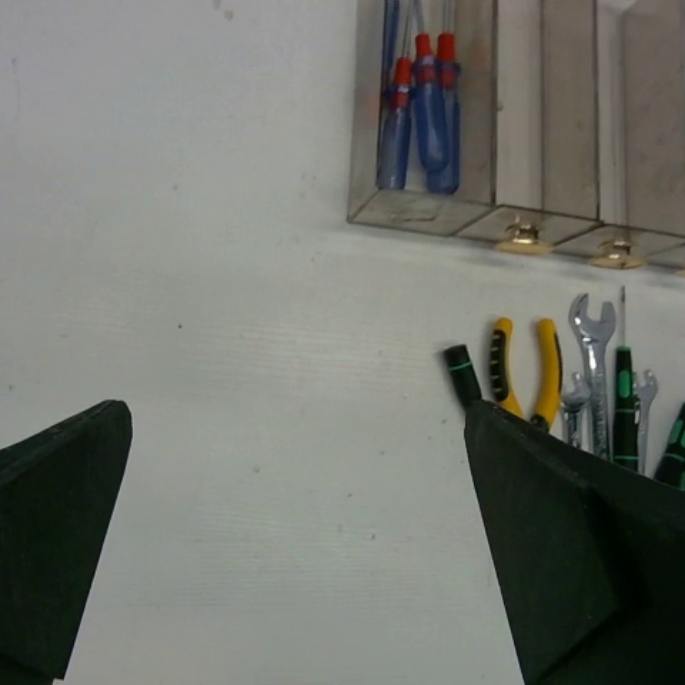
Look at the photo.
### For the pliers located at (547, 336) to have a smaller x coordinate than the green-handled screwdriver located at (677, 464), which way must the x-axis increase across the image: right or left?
right

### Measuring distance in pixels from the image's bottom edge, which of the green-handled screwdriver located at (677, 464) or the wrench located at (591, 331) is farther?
the wrench

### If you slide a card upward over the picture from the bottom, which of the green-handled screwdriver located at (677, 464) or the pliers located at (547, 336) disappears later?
the pliers

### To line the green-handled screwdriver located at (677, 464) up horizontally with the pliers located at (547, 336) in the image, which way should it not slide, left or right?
right

